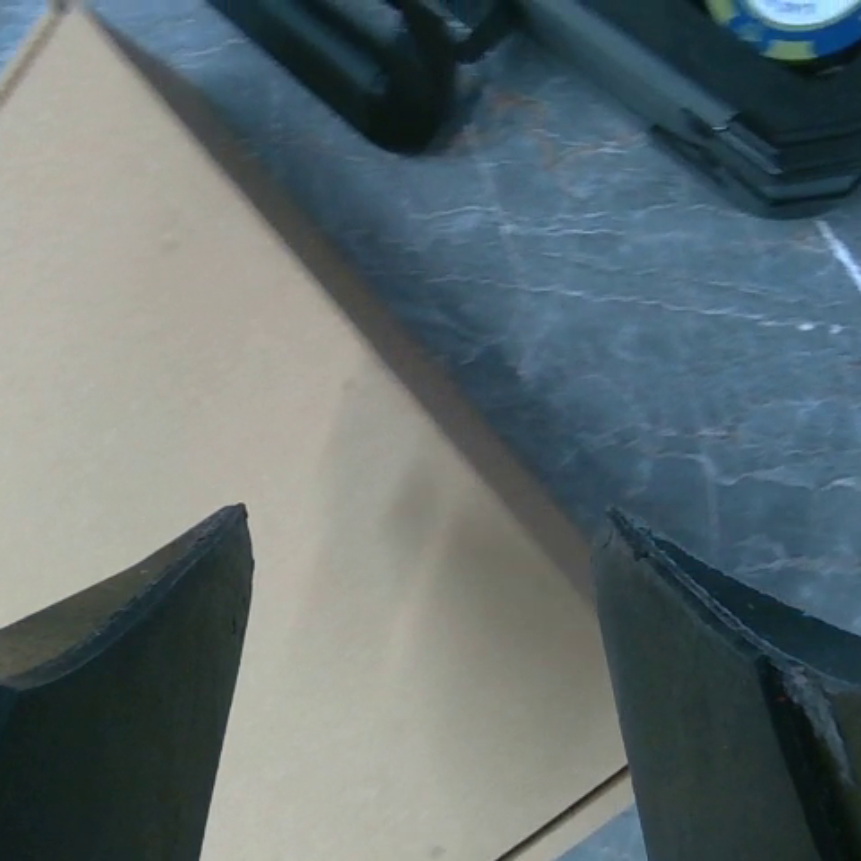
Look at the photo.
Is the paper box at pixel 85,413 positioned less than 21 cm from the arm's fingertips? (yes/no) Yes
